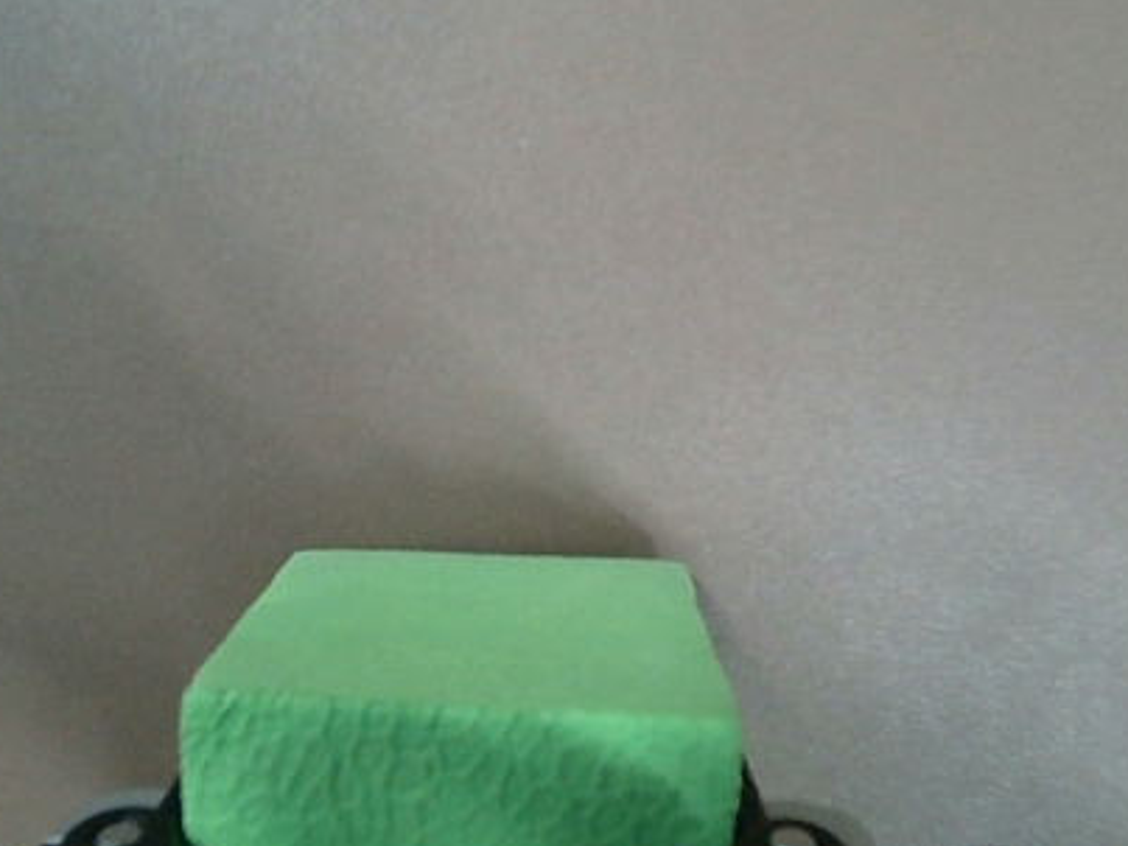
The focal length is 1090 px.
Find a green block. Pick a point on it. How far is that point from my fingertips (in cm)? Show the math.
Where the fingertips would meet: pixel (480, 772), depth: about 16.4 cm
Green block: pixel (463, 763), depth: about 11.4 cm
Forward = object depth - fingertip depth = 11.4 - 16.4 = -5.0 cm
Right of the fingertips: about 0.1 cm
Down from the fingertips: about -2.0 cm
Distance = sqrt(forward^2 + right^2 + down^2) = sqrt((-5.0)^2 + 0.1^2 + (-2.0)^2) = 5.4 cm
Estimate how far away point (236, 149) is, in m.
0.163
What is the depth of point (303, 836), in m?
0.115
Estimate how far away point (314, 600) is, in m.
0.142
